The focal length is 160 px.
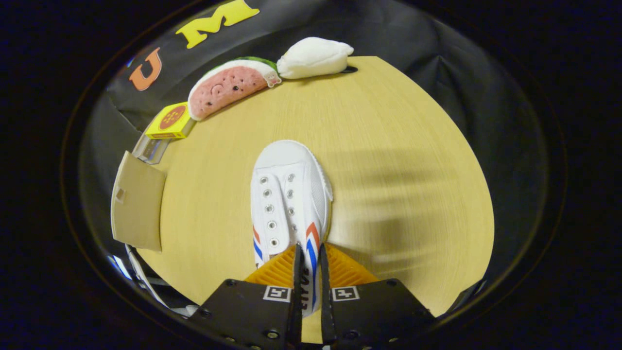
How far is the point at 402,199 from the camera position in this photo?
148mm

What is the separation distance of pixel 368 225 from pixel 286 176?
0.102 m

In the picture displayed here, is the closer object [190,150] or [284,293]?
[284,293]

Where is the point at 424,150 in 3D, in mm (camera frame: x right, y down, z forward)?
(144, -41, 166)

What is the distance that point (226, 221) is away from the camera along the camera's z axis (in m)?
0.184

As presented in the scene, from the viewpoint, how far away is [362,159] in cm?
18.2

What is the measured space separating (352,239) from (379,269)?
0.048 m

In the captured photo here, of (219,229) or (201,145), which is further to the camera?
(201,145)

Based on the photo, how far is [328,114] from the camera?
24.0cm

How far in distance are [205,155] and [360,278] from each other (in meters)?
0.368

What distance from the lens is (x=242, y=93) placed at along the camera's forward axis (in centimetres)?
32.0

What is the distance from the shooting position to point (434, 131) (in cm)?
17.7

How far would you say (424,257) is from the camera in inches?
4.35

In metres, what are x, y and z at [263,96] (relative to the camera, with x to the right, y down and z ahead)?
(-0.135, -0.243, 0.338)

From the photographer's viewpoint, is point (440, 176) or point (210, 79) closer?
point (440, 176)

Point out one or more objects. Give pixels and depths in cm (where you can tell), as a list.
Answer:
- storage box (151, 148)
- white plush (313, 57)
- white canvas shoe (286, 194): 15.3 cm
- small yellow box (171, 120)
- watermelon-slice plush (228, 88): 29.0 cm
- wooden table (389, 146): 18.3 cm

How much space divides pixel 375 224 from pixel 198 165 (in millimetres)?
352

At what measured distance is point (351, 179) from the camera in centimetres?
17.3
